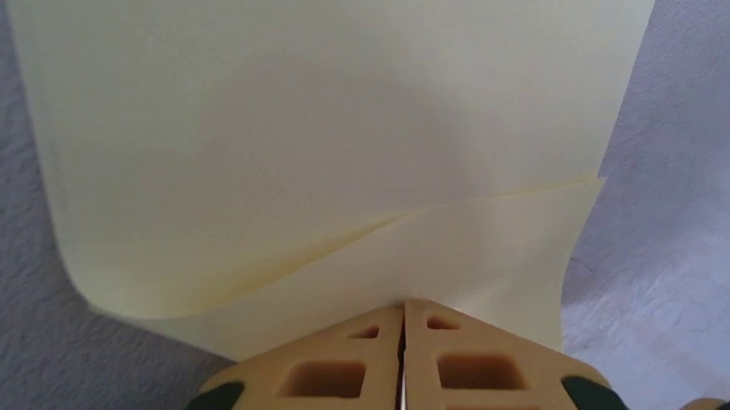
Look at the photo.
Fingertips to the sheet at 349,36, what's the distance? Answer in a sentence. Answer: Measured from the fingertips, the sheet at 349,36 is 2.3 inches away.
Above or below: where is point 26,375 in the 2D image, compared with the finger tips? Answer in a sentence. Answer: Point 26,375 appears below the finger tips in the 2D image.
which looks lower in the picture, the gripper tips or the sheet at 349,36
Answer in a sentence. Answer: In the picture, the gripper tips appear lower than the sheet at 349,36.
